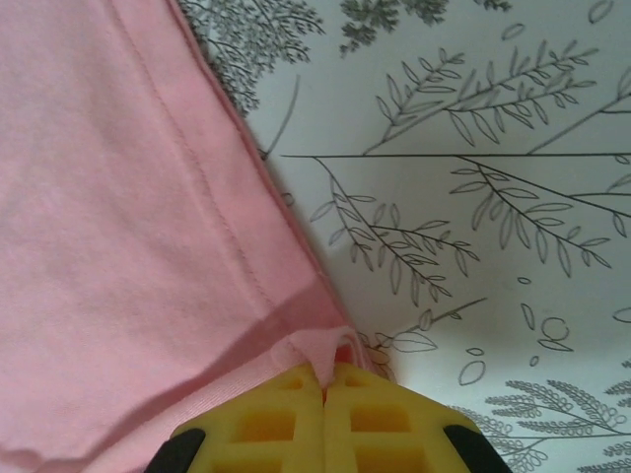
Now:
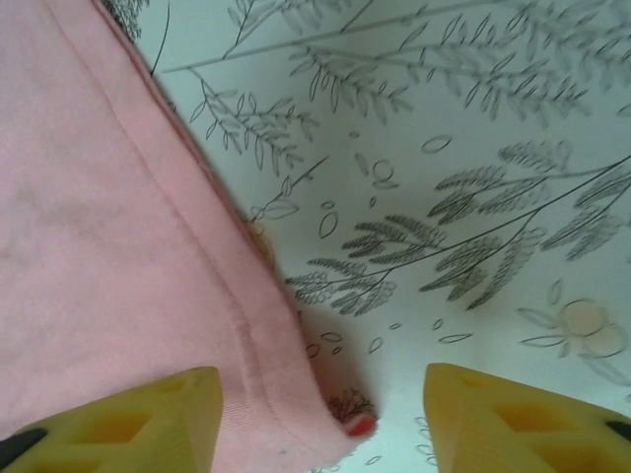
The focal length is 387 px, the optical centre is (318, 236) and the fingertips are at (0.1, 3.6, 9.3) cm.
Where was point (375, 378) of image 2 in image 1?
out of view
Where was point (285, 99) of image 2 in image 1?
[439, 220]
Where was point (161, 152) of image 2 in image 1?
[267, 248]
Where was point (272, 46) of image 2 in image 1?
[431, 154]
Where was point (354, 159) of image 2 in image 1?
[519, 308]
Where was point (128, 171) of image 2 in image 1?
[218, 263]
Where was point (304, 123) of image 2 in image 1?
[459, 253]
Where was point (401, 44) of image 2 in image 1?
[610, 186]
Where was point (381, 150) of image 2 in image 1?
[557, 305]
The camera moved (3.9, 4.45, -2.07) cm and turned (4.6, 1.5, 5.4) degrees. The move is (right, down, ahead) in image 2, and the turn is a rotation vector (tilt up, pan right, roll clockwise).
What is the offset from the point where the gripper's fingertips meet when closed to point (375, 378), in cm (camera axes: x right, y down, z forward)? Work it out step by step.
Match in image 1: out of view, so can't triangulate
Depth: about 12.1 cm
Right of the camera = (x - centre x) * depth / focal length = (375 - 318) * 12.1 / 387 = 1.8 cm
Down from the camera = (y - centre y) * depth / focal length = (378 - 236) * 12.1 / 387 = 4.4 cm
Offset = (right, down, depth) - fingertips = (1.8, 4.4, 12.1) - (0.1, 3.6, 9.3) = (1.7, 0.8, 2.8) cm
Between the fingers? no
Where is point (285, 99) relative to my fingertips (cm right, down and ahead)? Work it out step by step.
Match in image 1: (439, 220)
Lens distortion: small
Without the rotation = (439, 220) rotated by (-4.6, -1.5, -5.4) degrees = (427, 240)
Parallax in x = 427 - 285 = 142 px
Pixels from centre = 427 - 318 = 109 px
Depth = (focal length * move right - pixels from centre * move ahead) / parallax = (387 * 3.9 - 109 * (-2.07)) / 142 = (1509.3 - (-225.63)) / 142 = 1734.93 / 142 = 12.2 cm
Right of the camera = (x - centre x) * depth / focal length = (285 - 318) * 12.2 / 387 = -1.0 cm
Down from the camera = (y - centre y) * depth / focal length = (99 - 236) * 12.2 / 387 = -4.3 cm
Offset = (right, down, depth) - fingertips = (-1.0, -4.3, 12.2) - (0.1, 3.6, 9.3) = (-1.1, -7.9, 2.9) cm
Between the fingers? no
